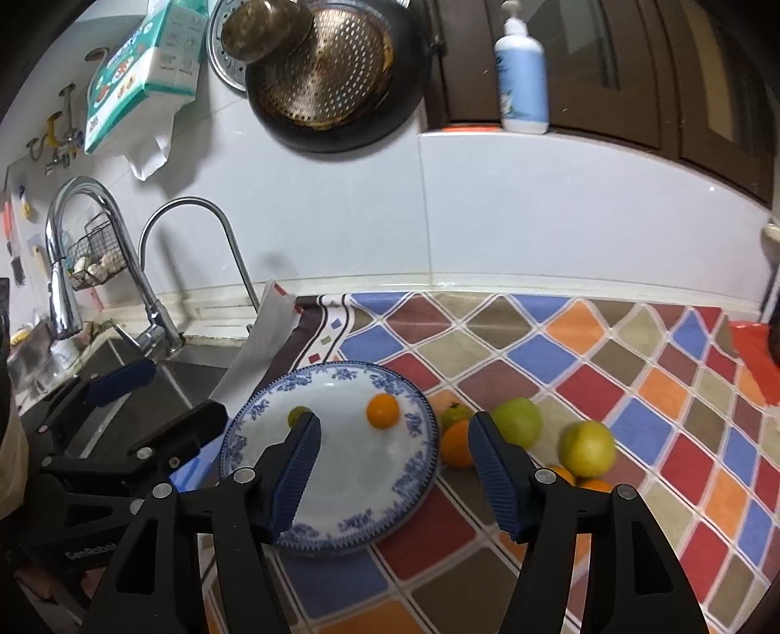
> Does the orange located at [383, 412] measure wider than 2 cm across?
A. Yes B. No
A.
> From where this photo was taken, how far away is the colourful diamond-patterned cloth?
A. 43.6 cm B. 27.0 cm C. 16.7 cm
C.
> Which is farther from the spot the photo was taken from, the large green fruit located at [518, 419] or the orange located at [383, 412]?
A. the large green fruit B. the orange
B.
